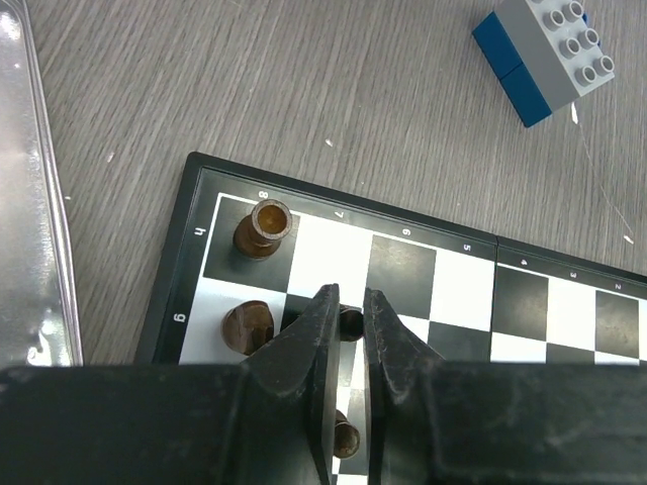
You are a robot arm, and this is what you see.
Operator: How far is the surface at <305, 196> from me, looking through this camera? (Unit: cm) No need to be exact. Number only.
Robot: 18
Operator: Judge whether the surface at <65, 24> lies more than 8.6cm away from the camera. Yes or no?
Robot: Yes
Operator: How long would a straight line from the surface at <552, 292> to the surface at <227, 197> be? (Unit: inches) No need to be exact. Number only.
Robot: 6
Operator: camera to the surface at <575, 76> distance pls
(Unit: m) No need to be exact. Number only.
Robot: 0.21
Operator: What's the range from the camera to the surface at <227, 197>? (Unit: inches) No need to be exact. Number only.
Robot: 7
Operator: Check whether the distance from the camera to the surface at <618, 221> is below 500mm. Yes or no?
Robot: Yes
